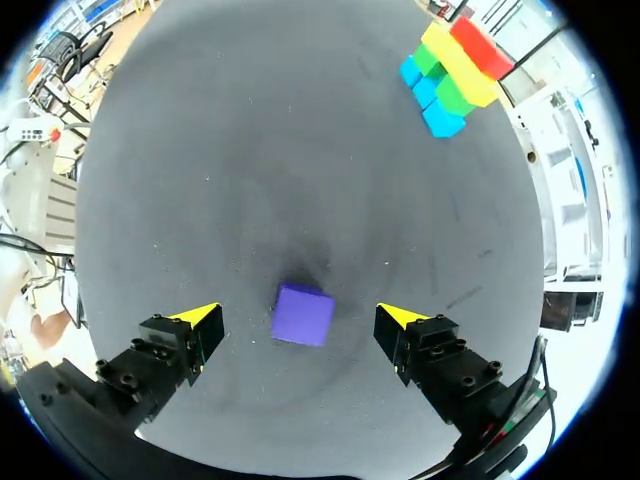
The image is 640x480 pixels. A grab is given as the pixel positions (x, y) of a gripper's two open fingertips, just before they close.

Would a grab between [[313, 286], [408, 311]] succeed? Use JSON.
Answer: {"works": false, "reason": "finger_hits_object"}

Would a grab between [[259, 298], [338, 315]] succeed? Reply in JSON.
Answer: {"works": true}

